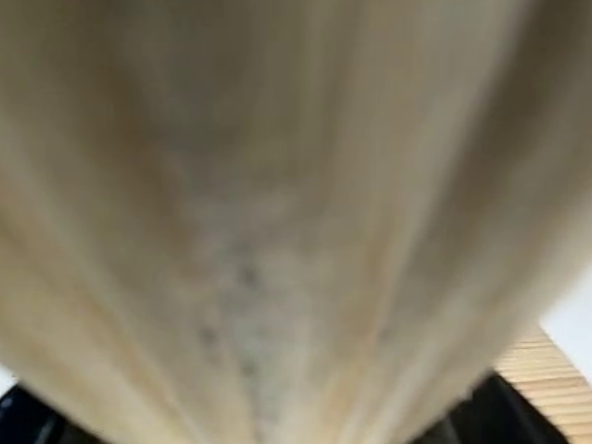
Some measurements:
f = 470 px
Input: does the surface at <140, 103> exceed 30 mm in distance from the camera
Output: Yes.
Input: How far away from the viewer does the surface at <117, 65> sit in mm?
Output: 63 mm.
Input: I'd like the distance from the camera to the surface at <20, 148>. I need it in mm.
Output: 65 mm.
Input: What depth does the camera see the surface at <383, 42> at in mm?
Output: 59 mm.
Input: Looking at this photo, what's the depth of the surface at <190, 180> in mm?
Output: 63 mm.
